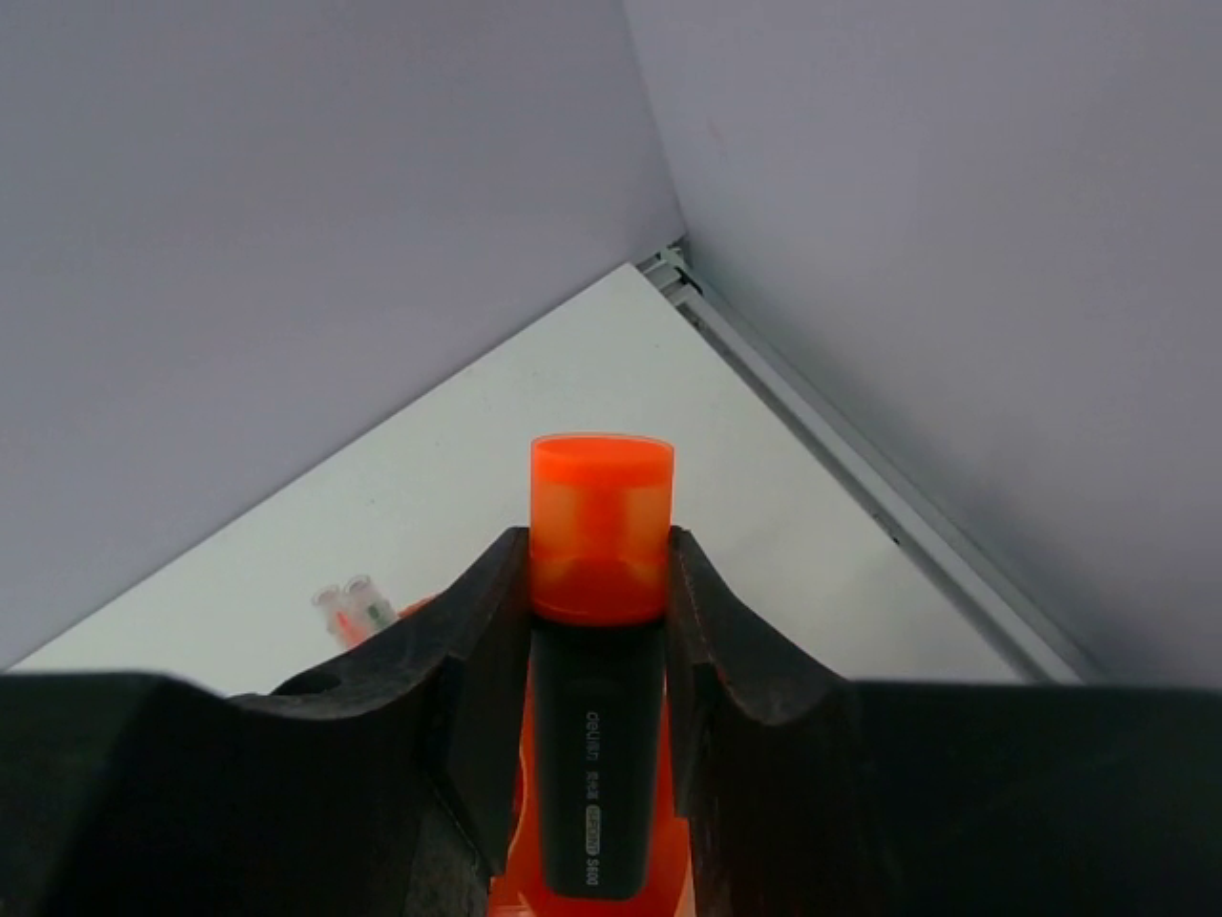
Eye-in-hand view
**From this vantage point, how far off is the orange cap, in mm? Leave out the unit.**
125

**Test: the orange cap width greater than 40 millimeters? (Y/N)**
N.

